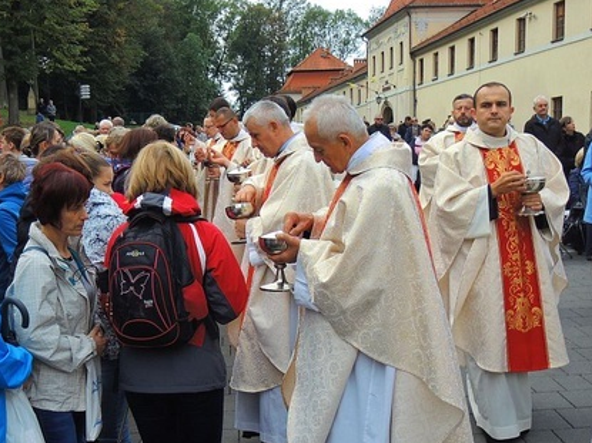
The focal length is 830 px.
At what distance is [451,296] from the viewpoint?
18.4 feet

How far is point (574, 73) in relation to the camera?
30.6 meters

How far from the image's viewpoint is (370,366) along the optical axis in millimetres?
3473

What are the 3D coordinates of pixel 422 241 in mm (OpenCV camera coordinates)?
(516, 84, 3469)

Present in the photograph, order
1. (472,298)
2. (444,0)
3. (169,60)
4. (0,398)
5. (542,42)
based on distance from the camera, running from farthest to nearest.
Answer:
(169,60)
(444,0)
(542,42)
(472,298)
(0,398)

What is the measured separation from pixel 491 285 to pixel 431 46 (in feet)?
145

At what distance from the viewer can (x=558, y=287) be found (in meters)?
5.73

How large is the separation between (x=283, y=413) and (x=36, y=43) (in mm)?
39131

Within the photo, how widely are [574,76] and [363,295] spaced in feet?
96.4

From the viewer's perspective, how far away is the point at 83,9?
141 ft

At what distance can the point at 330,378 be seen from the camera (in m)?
3.46

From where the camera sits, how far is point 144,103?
216ft

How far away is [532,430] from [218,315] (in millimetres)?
3062

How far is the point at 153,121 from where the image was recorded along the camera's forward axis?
8.62m

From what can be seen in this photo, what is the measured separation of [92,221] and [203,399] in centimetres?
130

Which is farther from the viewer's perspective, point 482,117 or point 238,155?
point 238,155

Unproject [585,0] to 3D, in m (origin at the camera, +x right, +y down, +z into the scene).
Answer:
(9.85, -7.55, 29.90)

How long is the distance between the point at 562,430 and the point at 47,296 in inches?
149

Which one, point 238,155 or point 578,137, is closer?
point 238,155

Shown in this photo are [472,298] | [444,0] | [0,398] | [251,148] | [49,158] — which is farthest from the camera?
[444,0]

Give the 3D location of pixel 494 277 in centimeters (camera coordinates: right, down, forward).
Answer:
(127, 36, 549)

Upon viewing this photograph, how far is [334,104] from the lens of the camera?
3.62m

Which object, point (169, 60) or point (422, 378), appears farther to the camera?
point (169, 60)
